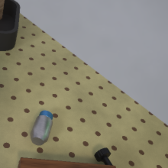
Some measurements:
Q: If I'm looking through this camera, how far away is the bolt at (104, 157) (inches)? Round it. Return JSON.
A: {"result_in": 12}
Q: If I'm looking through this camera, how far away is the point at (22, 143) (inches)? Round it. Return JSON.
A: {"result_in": 11}
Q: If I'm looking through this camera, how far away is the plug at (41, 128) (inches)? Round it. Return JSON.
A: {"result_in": 11}
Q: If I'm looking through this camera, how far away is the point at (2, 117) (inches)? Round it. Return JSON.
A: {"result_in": 12}
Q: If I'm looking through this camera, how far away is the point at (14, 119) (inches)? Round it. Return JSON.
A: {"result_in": 12}
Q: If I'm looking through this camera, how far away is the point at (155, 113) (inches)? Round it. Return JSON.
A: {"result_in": 59}
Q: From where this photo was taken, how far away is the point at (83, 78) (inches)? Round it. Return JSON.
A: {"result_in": 17}
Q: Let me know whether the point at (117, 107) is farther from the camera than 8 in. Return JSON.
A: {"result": true}
